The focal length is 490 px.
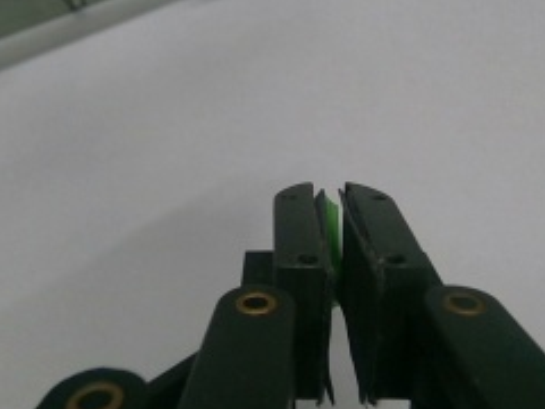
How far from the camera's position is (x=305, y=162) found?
0.150 metres

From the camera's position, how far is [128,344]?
119 mm

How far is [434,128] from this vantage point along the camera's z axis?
6.41 inches

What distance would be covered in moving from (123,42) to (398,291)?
0.421 feet

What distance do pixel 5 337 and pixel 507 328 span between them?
10.7 centimetres

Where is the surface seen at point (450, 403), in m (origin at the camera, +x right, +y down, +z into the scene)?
(0.024, 0.027, 0.067)

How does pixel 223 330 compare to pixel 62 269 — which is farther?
pixel 62 269

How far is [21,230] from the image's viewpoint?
5.04 inches

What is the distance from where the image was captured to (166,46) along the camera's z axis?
163mm

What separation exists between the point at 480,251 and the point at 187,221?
0.280ft

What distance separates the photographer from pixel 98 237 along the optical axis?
13.0 centimetres

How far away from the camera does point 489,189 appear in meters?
0.154

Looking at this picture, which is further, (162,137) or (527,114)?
(527,114)

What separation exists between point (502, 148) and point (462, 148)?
0.049ft

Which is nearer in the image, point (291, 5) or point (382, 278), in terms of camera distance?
point (382, 278)

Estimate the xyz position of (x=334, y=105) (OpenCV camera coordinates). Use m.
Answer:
(0.021, -0.032, 0.161)

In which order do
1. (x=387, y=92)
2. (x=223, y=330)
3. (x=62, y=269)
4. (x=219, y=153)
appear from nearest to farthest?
(x=223, y=330) < (x=62, y=269) < (x=219, y=153) < (x=387, y=92)

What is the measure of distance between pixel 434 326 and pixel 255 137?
0.315 ft

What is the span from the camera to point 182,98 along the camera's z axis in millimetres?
154

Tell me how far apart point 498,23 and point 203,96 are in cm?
12.3

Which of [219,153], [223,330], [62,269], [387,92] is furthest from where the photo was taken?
[387,92]

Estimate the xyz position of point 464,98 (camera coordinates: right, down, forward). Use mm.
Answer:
(67, -37, 171)

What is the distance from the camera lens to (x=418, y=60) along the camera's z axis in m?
0.176
